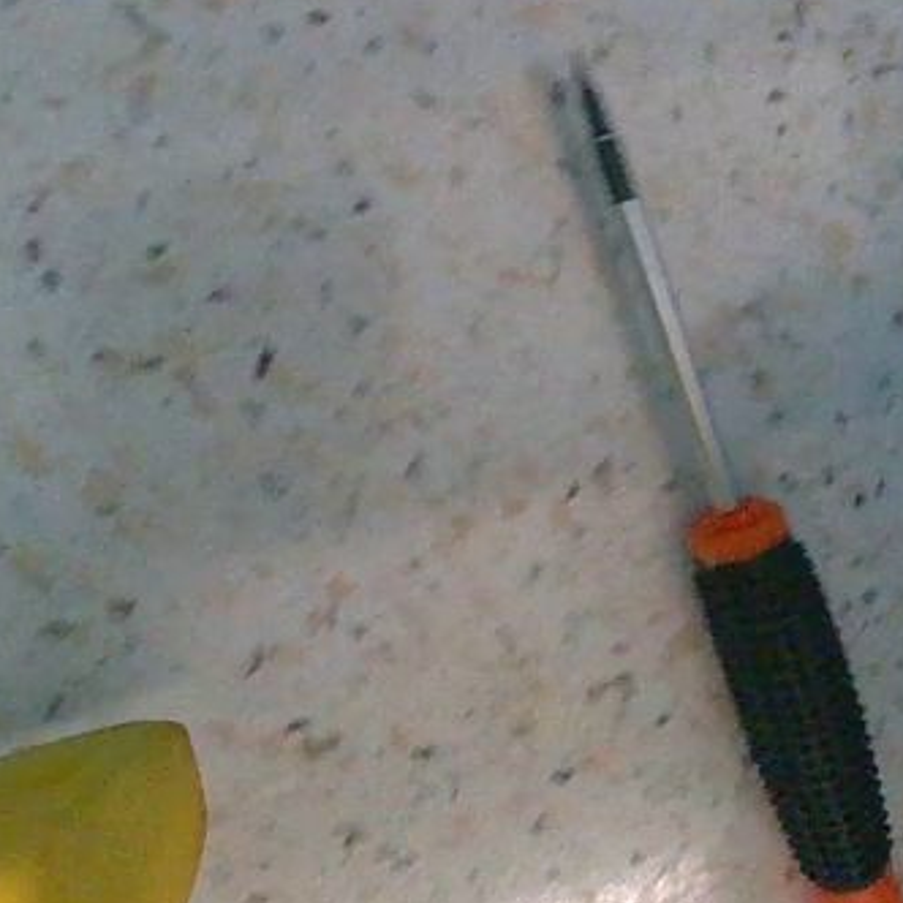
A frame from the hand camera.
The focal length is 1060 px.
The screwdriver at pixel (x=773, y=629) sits 117 millimetres from the camera.
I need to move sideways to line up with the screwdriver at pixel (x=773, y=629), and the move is 19 millimetres to the right.
